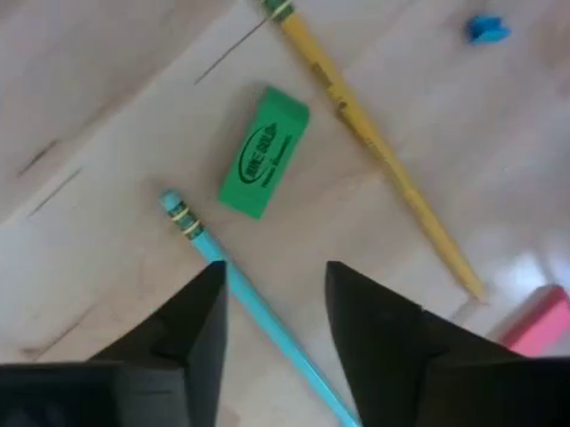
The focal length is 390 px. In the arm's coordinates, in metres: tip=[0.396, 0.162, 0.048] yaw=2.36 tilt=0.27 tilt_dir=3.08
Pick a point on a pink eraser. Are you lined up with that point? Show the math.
Pink eraser: at (536, 320)
Where the gripper would land: (247, 232)
Gap right in the image ≈ 0.159 m
Gap up in the image ≈ -0.055 m
Image right, in the arm's axes = (cos(yaw), sin(yaw)) = (cos(2.36), sin(2.36)) = (-0.710, 0.704)
Image up, in the arm's axes = (-sin(yaw), cos(yaw)) = (-0.704, -0.710)
Move = gap right * image right + gap up * image up = 0.159 * (-0.710, 0.704) + (-0.055) * (-0.704, -0.710) = (-0.074, 0.151) m
Target = tip + move = (0.396, 0.162) + (-0.074, 0.151) = (0.322, 0.313) m
Distance to move = sqrt((-0.074)^2 + 0.151^2) = 0.168 m
Lined up (within 0.02 m)? 0.168 >= 0.02, so no
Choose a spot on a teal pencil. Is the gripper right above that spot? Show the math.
Teal pencil: at (251, 301)
Where the gripper would land: (247, 232)
Gap right in the image ≈ 0.001 m
Gap up in the image ≈ -0.030 m
Image right, in the arm's axes = (cos(yaw), sin(yaw)) = (cos(2.36), sin(2.36)) = (-0.710, 0.704)
Image up, in the arm's axes = (-sin(yaw), cos(yaw)) = (-0.704, -0.710)
Move = gap right * image right + gap up * image up = 0.001 * (-0.710, 0.704) + (-0.030) * (-0.704, -0.710) = (0.020, 0.022) m
Target = tip + move = (0.396, 0.162) + (0.020, 0.022) = (0.416, 0.184) m
Distance to move = sqrt(0.020^2 + 0.022^2) = 0.030 m
Lined up (within 0.02 m)? 0.030 >= 0.02, so no
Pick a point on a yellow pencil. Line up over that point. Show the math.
Yellow pencil: at (375, 142)
Where the gripper would land: (247, 232)
Gap right in the image ≈ 0.055 m
Gap up in the image ≈ 0.038 m
Image right, in the arm's axes = (cos(yaw), sin(yaw)) = (cos(2.36), sin(2.36)) = (-0.710, 0.704)
Image up, in the arm's axes = (-sin(yaw), cos(yaw)) = (-0.704, -0.710)
Move = gap right * image right + gap up * image up = 0.055 * (-0.710, 0.704) + 0.038 * (-0.704, -0.710) = (-0.066, 0.012) m
Target = tip + move = (0.396, 0.162) + (-0.066, 0.012) = (0.330, 0.174) m
Distance to move = sqrt((-0.066)^2 + 0.012^2) = 0.067 m
Lined up to begin with (within 0.02 m)? 0.067 >= 0.02, so no
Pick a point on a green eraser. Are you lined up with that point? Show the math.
Green eraser: at (263, 169)
Where the gripper would land: (247, 232)
Gap right in the image ≈ 0.005 m
Gap up in the image ≈ 0.028 m
Image right, in the arm's axes = (cos(yaw), sin(yaw)) = (cos(2.36), sin(2.36)) = (-0.710, 0.704)
Image up, in the arm's axes = (-sin(yaw), cos(yaw)) = (-0.704, -0.710)
Move = gap right * image right + gap up * image up = 0.005 * (-0.710, 0.704) + 0.028 * (-0.704, -0.710) = (-0.023, -0.016) m
Target = tip + move = (0.396, 0.162) + (-0.023, -0.016) = (0.373, 0.146) m
Distance to move = sqrt((-0.023)^2 + (-0.016)^2) = 0.028 m
Lined up (within 0.02 m)? 0.028 >= 0.02, so no
